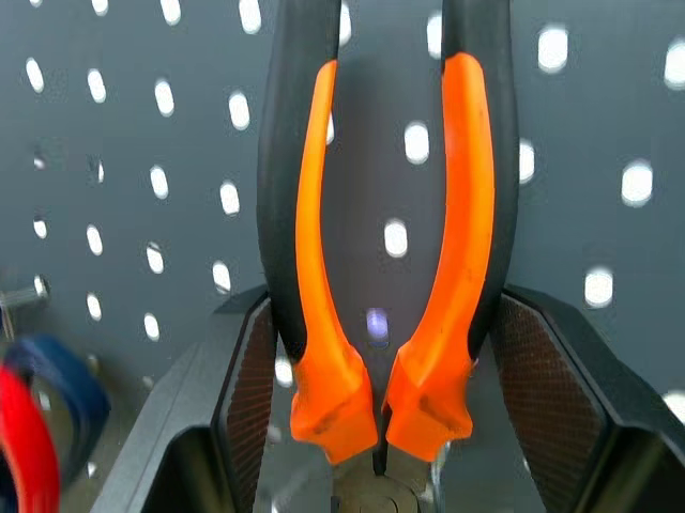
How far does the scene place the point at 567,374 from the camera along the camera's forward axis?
0.216 feet

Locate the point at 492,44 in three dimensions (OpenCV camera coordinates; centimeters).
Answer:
(2.8, -3.8, 7.5)

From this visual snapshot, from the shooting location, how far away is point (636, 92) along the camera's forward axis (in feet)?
0.28

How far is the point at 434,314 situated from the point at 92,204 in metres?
0.11

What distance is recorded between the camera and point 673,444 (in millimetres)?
55

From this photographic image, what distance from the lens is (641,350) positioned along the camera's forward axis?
0.10 meters

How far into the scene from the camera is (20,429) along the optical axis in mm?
107

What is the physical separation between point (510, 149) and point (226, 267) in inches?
3.09

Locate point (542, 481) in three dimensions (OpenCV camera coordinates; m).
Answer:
(0.036, 0.040, 0.073)

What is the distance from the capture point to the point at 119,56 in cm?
11.5

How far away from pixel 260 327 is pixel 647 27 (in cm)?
9.7

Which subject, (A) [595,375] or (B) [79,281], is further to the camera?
(B) [79,281]

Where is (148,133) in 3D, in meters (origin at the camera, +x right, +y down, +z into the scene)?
(-0.053, -0.035, 0.117)

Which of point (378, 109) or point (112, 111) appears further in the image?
point (112, 111)

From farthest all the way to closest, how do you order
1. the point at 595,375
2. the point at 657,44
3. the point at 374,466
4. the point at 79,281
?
the point at 79,281, the point at 374,466, the point at 657,44, the point at 595,375

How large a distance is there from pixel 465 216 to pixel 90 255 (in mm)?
115

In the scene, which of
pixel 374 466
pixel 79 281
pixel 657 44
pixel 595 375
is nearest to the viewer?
pixel 595 375

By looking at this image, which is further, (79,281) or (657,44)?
(79,281)

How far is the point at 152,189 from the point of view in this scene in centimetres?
12.0

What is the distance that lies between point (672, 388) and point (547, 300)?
0.04 m

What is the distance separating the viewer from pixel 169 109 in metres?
0.11

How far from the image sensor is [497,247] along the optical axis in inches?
3.17

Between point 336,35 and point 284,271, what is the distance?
0.143 ft
